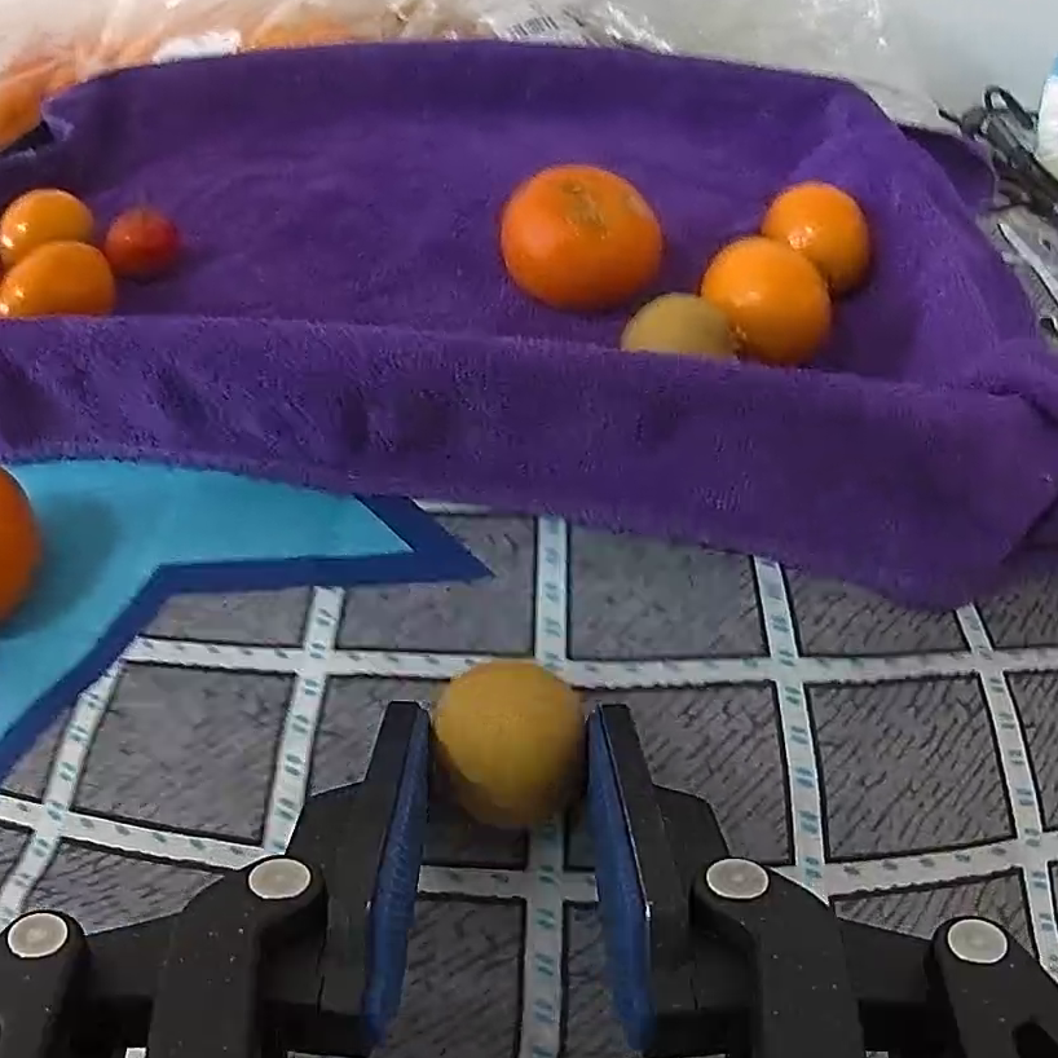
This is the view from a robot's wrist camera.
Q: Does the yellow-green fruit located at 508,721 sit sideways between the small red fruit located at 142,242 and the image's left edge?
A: no
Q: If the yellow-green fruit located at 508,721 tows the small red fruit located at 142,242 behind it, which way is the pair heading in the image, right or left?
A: right
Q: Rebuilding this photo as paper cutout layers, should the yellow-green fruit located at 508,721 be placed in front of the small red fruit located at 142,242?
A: yes
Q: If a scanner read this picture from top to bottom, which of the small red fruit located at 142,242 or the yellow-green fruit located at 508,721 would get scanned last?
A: the yellow-green fruit
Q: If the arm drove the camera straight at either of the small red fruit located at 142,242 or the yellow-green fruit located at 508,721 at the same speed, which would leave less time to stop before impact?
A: the yellow-green fruit
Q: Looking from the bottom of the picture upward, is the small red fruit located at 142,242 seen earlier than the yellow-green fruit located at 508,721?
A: no
